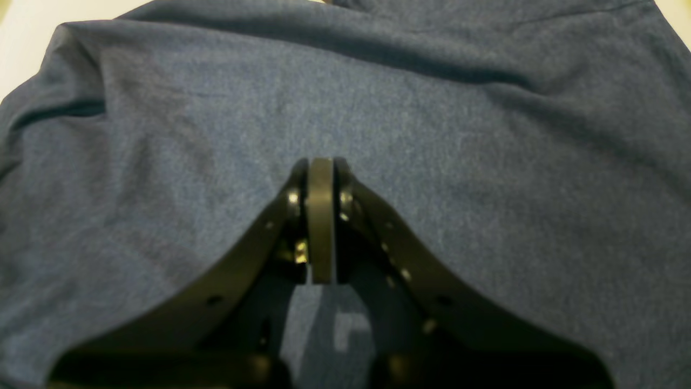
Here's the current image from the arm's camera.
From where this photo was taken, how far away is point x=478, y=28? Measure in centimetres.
19.1 cm
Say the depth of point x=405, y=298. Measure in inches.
2.5 in
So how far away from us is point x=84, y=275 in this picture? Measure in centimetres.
19.1 cm
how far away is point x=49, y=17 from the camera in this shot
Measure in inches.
10.7 in
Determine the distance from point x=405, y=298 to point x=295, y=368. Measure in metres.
0.130 m
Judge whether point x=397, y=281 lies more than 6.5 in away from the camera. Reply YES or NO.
NO
